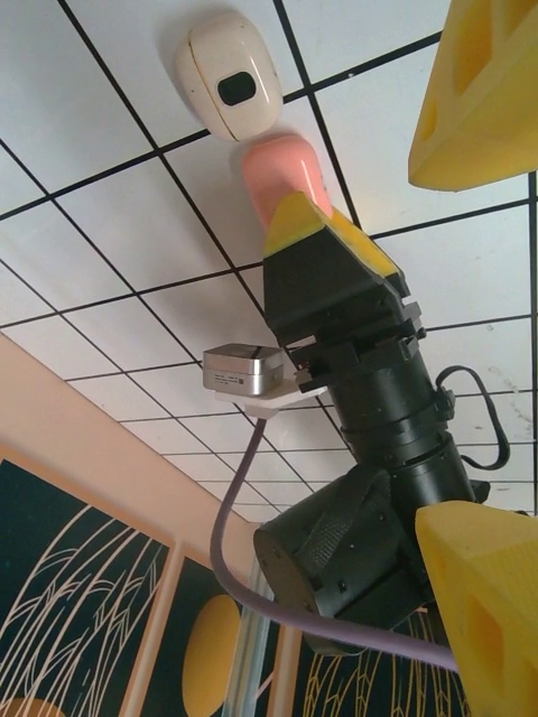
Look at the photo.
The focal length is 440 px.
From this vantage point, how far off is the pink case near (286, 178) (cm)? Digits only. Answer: 24.9
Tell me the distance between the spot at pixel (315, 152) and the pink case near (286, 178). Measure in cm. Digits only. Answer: 2.2
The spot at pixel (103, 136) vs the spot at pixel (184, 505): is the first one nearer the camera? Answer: yes
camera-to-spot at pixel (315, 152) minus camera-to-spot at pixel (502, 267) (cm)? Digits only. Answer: -4.3
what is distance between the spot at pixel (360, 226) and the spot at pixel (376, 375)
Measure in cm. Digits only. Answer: 11.8
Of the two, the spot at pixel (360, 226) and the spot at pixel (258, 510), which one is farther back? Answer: spot at pixel (258, 510)
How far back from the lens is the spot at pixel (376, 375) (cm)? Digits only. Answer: 21.8
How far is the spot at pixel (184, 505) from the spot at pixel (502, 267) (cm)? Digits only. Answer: 59.8
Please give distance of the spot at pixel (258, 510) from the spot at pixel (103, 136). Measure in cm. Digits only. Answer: 68.5
